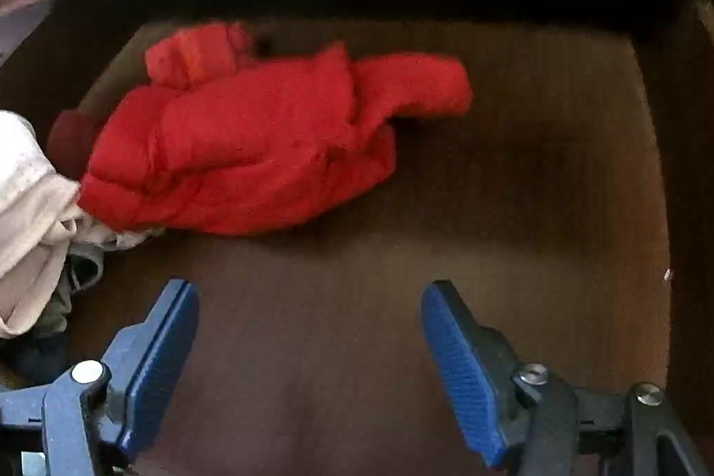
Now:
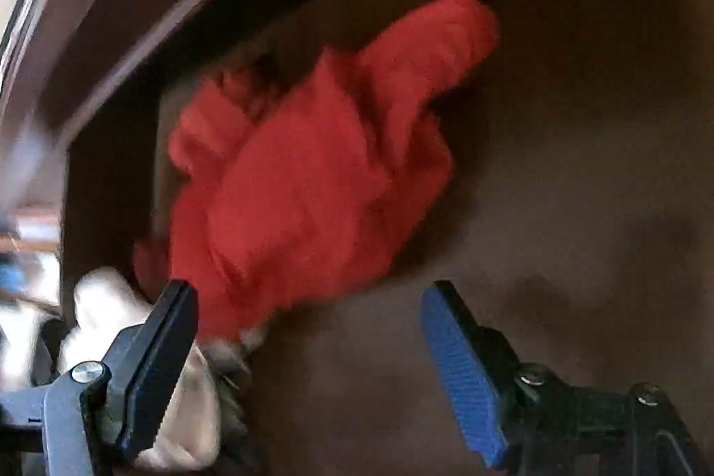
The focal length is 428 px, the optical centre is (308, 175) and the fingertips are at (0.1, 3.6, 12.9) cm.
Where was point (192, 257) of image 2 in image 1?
[125, 137]
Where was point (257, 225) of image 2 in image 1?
[213, 131]
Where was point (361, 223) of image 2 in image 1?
[315, 160]
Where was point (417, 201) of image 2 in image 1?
[354, 179]
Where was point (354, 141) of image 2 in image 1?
[342, 101]
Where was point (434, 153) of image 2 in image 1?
[381, 154]
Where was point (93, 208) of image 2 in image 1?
[39, 60]
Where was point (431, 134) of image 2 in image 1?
[387, 139]
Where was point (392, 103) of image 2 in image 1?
[377, 96]
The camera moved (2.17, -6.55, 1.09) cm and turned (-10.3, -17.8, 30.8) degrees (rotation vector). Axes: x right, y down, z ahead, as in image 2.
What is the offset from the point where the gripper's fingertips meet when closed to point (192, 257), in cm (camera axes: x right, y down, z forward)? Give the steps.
In image 1: (125, 137)
Lens distortion: small
Corrected for the turn = (125, 137) rotated by (10.3, 17.8, -30.8) degrees = (247, 127)
Shift in y = 127 - 257 = -130 px
Pixels from centre = 127 - 175 = -48 px
Depth = (focal length · move down - pixels from centre · move ahead) / shift = (428 · (-6.55) - (-48) · 1.09) / (-130) = (-2803.4 - (-52.32)) / (-130) = -2751.08 / (-130) = 21.2 cm
Right of the camera ≈ -6.0 cm
Down from the camera ≈ 4.2 cm
From the fingertips = (right, down, depth) - fingertips = (-6.0, 4.2, 21.2) - (0.1, 3.6, 12.9) = (-6.1, 0.6, 8.3) cm
Between the fingers? no
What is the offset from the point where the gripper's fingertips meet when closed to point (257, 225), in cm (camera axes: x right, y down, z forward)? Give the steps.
In image 1: (213, 131)
Lens distortion: small
Corrected for the turn = (213, 131) rotated by (10.3, 17.8, -30.8) degrees = (311, 77)
Shift in y = 77 - 225 = -148 px
Pixels from centre = 77 - 175 = -98 px
Depth = (focal length · move down - pixels from centre · move ahead) / shift = (428 · (-6.55) - (-98) · 1.09) / (-148) = (-2803.4 - (-106.82)) / (-148) = -2696.58 / (-148) = 18.2 cm
Right of the camera = (x - centre x) · depth / focal length = (257 - 308) · 18.2 / 428 = -2.2 cm
Down from the camera = (y - centre y) · depth / focal length = (225 - 175) · 18.2 / 428 = 2.1 cm
From the fingertips = (right, down, depth) - fingertips = (-2.2, 2.1, 18.2) - (0.1, 3.6, 12.9) = (-2.3, -1.5, 5.3) cm
Between the fingers? no
